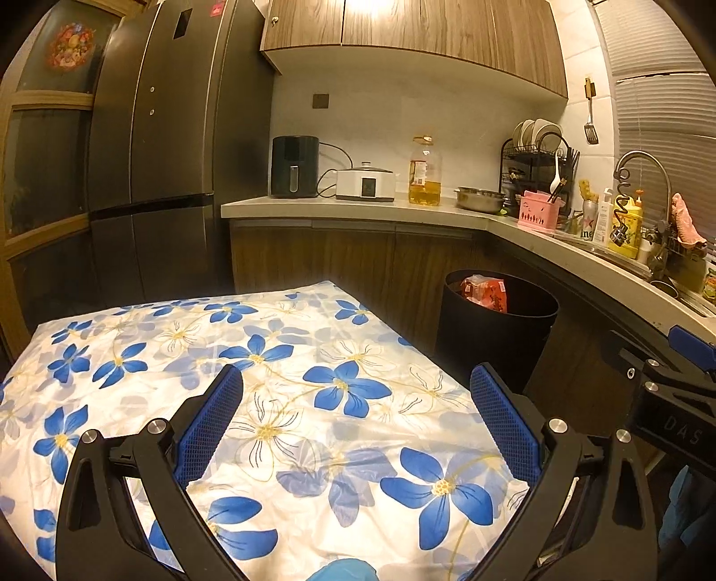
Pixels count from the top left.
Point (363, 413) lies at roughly 27.5cm from the camera.
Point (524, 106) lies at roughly 116.5cm from the camera.
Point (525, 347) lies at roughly 36.7cm from the camera.
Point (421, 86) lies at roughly 118.4cm from the camera.
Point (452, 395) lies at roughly 31.4cm from the camera.
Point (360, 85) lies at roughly 118.9cm from the camera.
